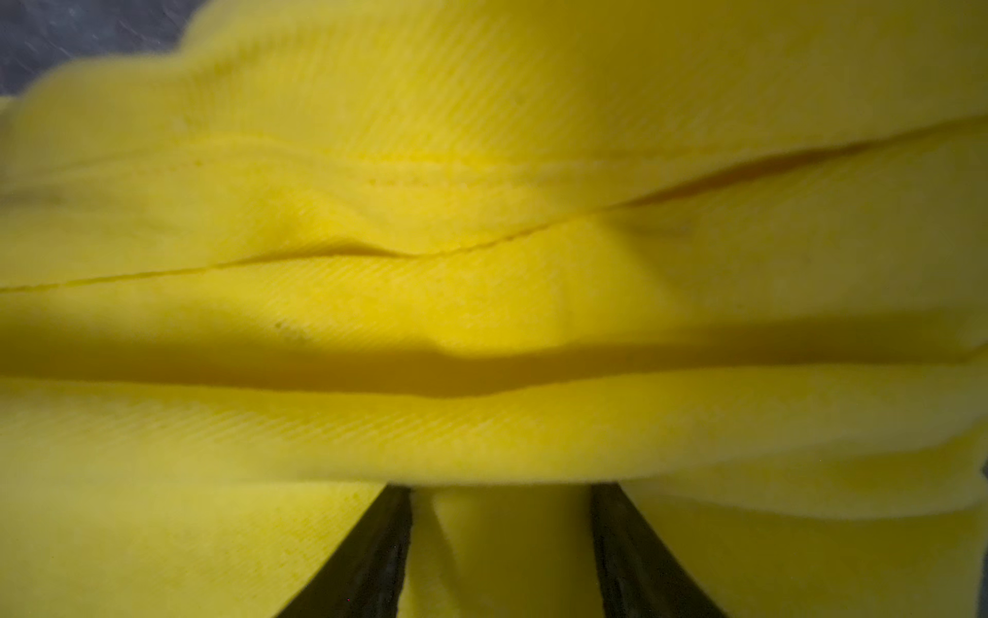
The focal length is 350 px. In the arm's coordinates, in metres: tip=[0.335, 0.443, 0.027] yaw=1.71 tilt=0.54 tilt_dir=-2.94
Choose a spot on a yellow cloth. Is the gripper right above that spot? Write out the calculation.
Yellow cloth: pixel (499, 252)
Where the gripper would land: (495, 501)
Gap right in the image ≈ 0.001 m
Gap up in the image ≈ 0.059 m
Image right, in the arm's axes = (cos(yaw), sin(yaw)) = (cos(1.71), sin(1.71)) = (-0.139, 0.990)
Image up, in the arm's axes = (-sin(yaw), cos(yaw)) = (-0.990, -0.139)
Move = gap right × image right + gap up × image up = 0.001 × (-0.139, 0.990) + 0.059 × (-0.990, -0.139) = (-0.059, -0.007) m
Target = tip + move = (0.335, 0.443) + (-0.059, -0.007) = (0.276, 0.436) m
Distance to move = √((-0.059)² + (-0.007)²) = 0.059 m
Lined up (within 0.02 m)? 0.059 ≥ 0.02, so no
